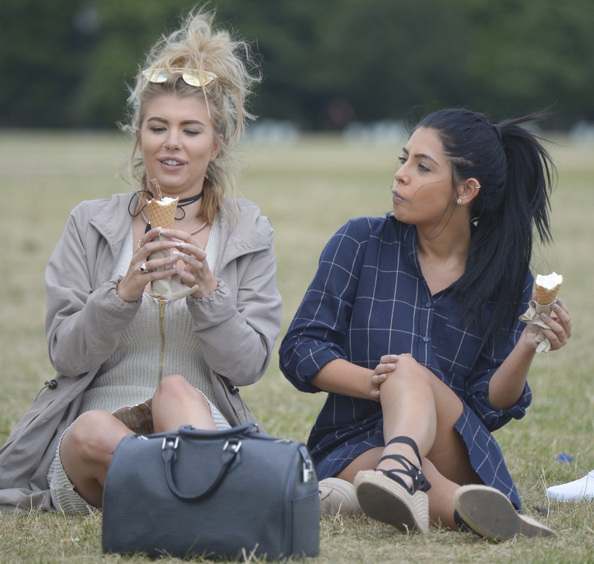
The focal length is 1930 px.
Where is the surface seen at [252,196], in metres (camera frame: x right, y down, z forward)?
(-0.88, -1.71, 38.56)

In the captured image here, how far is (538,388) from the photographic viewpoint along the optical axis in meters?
13.1

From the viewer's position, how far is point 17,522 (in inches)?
279

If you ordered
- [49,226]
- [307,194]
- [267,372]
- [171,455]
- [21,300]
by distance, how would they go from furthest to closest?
[307,194] > [49,226] > [21,300] > [267,372] > [171,455]

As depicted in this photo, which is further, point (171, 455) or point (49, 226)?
point (49, 226)

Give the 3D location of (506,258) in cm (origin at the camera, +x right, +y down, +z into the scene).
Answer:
(88, -10, 805)

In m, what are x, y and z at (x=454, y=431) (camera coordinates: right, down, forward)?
(0.61, 0.58, 7.50)

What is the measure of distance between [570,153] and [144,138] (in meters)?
65.8

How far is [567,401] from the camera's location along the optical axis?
12.3 meters

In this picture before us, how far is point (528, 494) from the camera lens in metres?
8.44

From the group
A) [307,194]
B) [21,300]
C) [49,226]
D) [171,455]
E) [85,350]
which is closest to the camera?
[171,455]

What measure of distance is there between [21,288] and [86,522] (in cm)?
1427

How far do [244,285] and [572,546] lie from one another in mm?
1986

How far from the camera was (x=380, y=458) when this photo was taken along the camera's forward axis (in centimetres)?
694

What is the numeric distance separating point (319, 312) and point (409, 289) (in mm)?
397

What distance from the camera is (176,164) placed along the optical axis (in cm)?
789

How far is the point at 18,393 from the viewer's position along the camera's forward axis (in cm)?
1259

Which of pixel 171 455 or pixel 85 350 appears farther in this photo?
pixel 85 350

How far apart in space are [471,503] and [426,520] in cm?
23

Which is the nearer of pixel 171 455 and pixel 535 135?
pixel 171 455

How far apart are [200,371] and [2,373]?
613 cm

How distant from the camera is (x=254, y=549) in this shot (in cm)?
596

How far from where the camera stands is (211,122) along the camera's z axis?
807 centimetres
